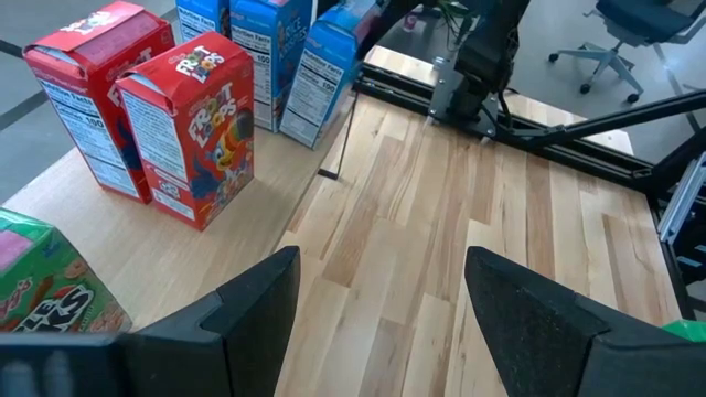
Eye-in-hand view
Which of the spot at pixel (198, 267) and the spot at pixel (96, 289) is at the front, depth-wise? the spot at pixel (96, 289)
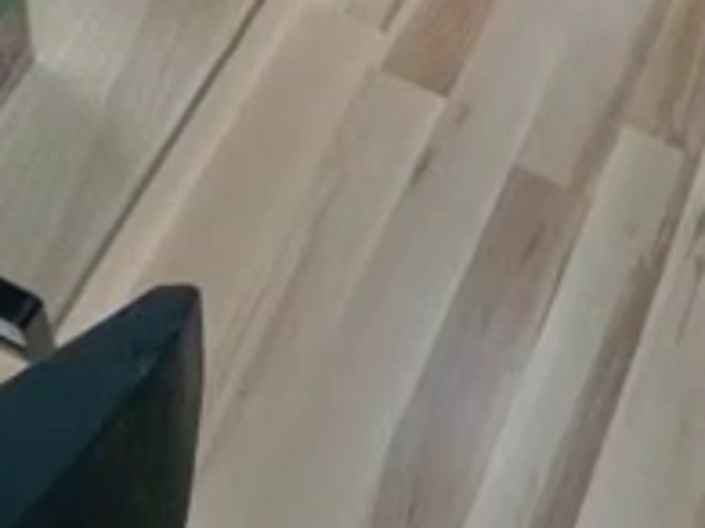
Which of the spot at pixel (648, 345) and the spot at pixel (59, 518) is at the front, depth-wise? the spot at pixel (59, 518)
